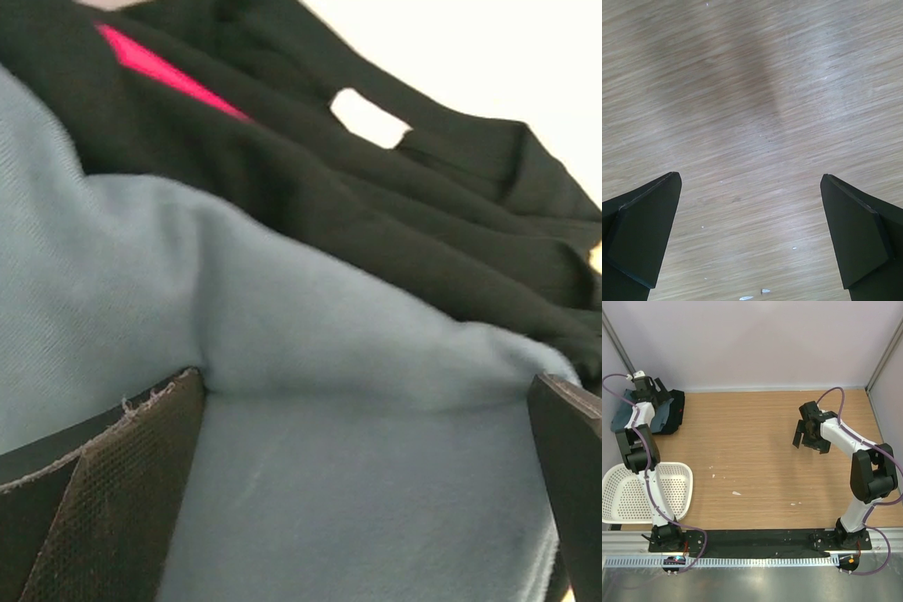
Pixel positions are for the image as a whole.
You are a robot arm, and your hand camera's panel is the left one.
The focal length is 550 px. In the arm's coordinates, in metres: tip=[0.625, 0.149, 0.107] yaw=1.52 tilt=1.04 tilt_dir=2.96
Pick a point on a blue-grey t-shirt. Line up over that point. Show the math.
Blue-grey t-shirt: at (342, 523)
Where the gripper would land: (371, 382)
Gap right in the picture ≈ -0.009 m
Gap up in the picture ≈ -0.035 m
Picture right, in the arm's axes = (cos(yaw), sin(yaw)) = (cos(1.52), sin(1.52)) = (0.051, 0.999)
Picture up, in the arm's axes = (-sin(yaw), cos(yaw)) = (-0.999, 0.051)
Move = gap right × picture right + gap up × picture up = -0.009 × (0.051, 0.999) + (-0.035) × (-0.999, 0.051) = (0.035, -0.011) m
Goal = tip + move = (0.625, 0.149) + (0.035, -0.011) = (0.660, 0.138) m
Length of the move = √(0.035² + (-0.011)²) = 0.037 m
Lined up before moving (within 0.02 m)? 0.037 ≥ 0.02, so no
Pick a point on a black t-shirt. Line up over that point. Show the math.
Black t-shirt: at (410, 204)
Where the gripper would land: (371, 382)
Gap right in the picture ≈ 0.015 m
Gap up in the picture ≈ 0.058 m
Picture right, in the arm's axes = (cos(yaw), sin(yaw)) = (cos(1.52), sin(1.52)) = (0.051, 0.999)
Picture up, in the arm's axes = (-sin(yaw), cos(yaw)) = (-0.999, 0.051)
Move = gap right × picture right + gap up × picture up = 0.015 × (0.051, 0.999) + 0.058 × (-0.999, 0.051) = (-0.057, 0.018) m
Goal = tip + move = (0.625, 0.149) + (-0.057, 0.018) = (0.568, 0.167) m
Length of the move = √((-0.057)² + 0.018²) = 0.060 m
Lined up before moving (within 0.02 m)? 0.060 ≥ 0.02, so no
